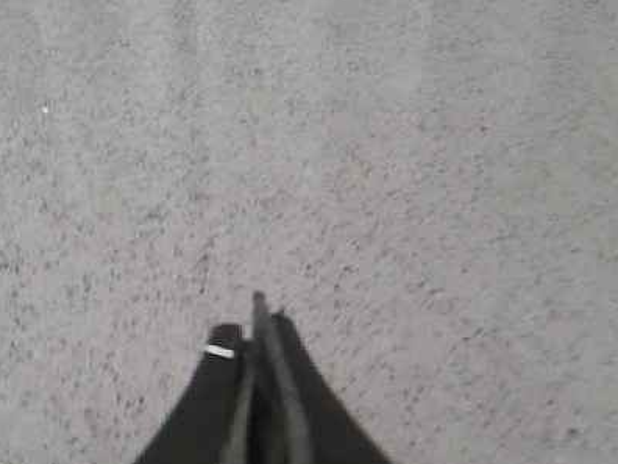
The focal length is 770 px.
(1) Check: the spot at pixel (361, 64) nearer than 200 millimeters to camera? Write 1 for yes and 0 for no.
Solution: 0
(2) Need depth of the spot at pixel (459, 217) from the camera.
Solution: 32.8 centimeters
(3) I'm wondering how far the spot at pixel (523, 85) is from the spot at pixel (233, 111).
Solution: 15.4 centimeters
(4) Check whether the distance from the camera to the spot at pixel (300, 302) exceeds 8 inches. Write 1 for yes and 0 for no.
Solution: 1
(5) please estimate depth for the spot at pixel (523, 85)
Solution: 41.2 centimeters
